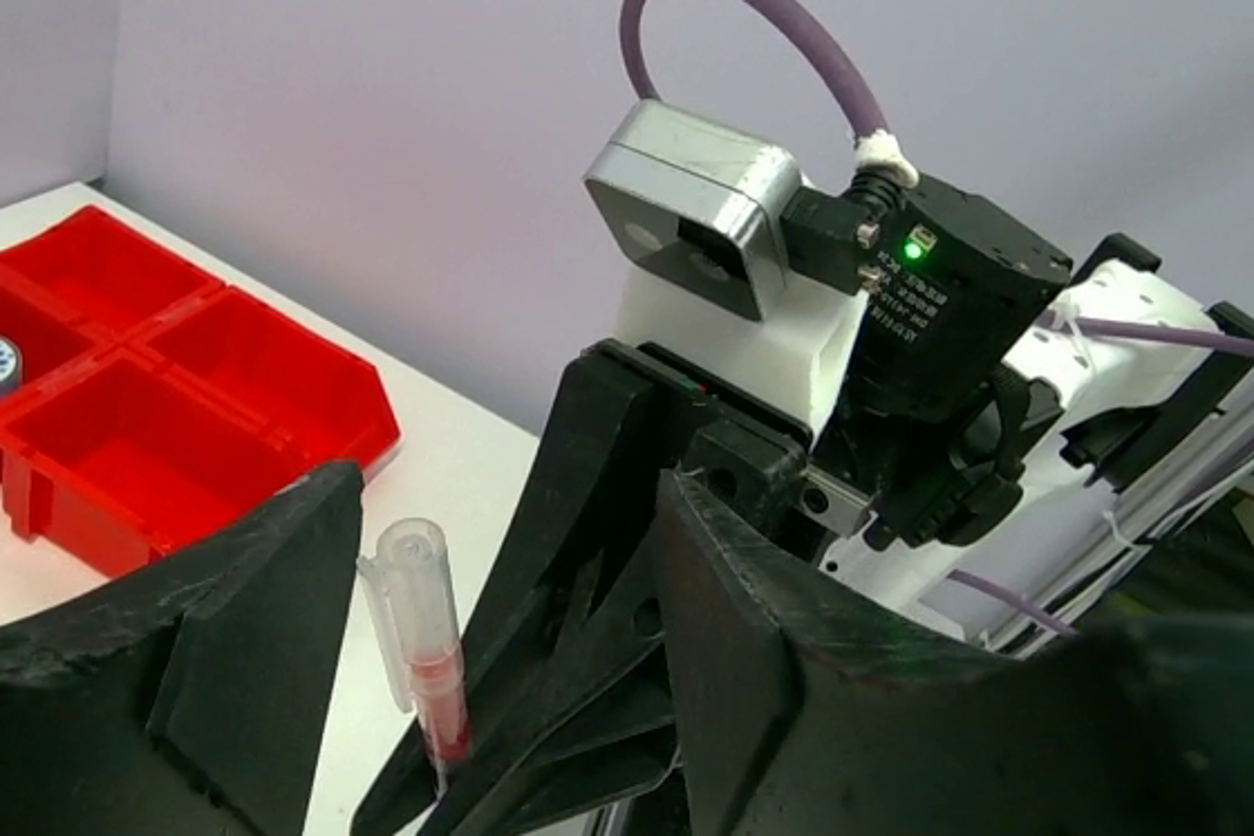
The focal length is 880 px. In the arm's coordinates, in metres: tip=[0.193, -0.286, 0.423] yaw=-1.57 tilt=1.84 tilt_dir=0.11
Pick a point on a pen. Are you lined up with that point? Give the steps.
Pen: pixel (406, 574)
Spot straight below the gripper: (379, 760)
Gap right in the picture ≈ -0.012 m, after correcting for the viewing angle (in raw pixels, the point is right of the landing spot)
Gap up in the picture ≈ -0.014 m, after correcting for the viewing angle (in raw pixels, the point is above the landing spot)
Picture right, in the arm's axes = (cos(yaw), sin(yaw)) = (cos(-1.57), sin(-1.57)) = (0.001, -1.000)
Picture up, in the arm's axes = (-sin(yaw), cos(yaw)) = (1.000, 0.001)
Move = gap right × picture right + gap up × picture up = -0.012 × (0.001, -1.000) + (-0.014) × (1.000, 0.001) = (-0.014, 0.012) m
New position = tip + move = (0.193, -0.286) + (-0.014, 0.012) = (0.179, -0.274) m
Length of the move = √((-0.014)² + 0.012²) = 0.018 m
Lined up (within 0.02 m)? 0.018 < 0.02, so yes
